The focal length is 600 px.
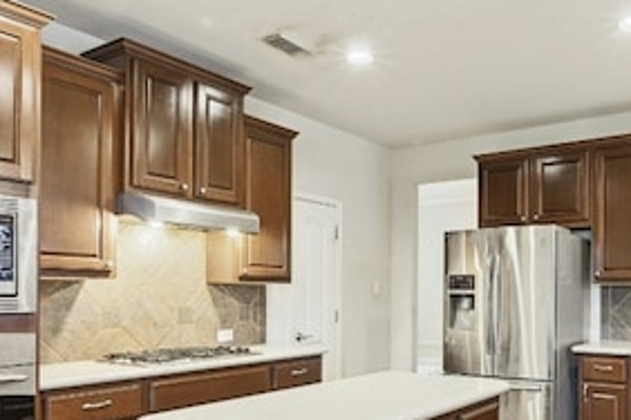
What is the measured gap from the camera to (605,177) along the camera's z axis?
4.08 meters

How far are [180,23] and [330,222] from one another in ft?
7.01

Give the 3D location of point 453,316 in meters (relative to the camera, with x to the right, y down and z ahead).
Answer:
(1.04, 0.80, 4.28)

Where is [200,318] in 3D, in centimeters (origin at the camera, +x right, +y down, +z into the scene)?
(-71, 74, 408)

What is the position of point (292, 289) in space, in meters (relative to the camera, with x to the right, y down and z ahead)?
(-0.14, 0.65, 4.77)

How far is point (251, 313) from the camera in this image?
14.4 ft

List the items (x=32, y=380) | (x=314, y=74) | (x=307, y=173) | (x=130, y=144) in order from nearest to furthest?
(x=32, y=380) → (x=130, y=144) → (x=314, y=74) → (x=307, y=173)

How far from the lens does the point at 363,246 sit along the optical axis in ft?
17.8

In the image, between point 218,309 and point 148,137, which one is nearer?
point 148,137

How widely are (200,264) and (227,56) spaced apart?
51.3 inches

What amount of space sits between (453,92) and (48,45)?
7.83 ft

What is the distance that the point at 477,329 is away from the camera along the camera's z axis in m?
4.10

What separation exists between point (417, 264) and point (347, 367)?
1202mm

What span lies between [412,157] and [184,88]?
2.61m

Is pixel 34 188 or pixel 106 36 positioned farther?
pixel 106 36

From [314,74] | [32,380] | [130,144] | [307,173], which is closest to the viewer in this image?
[32,380]

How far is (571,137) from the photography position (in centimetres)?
463

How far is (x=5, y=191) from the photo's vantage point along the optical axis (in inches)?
109

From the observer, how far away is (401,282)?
18.4 ft

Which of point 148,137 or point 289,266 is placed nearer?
point 148,137

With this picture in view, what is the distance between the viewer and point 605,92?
3.99 metres

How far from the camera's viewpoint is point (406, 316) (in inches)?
218

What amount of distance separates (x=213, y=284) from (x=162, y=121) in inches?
45.1
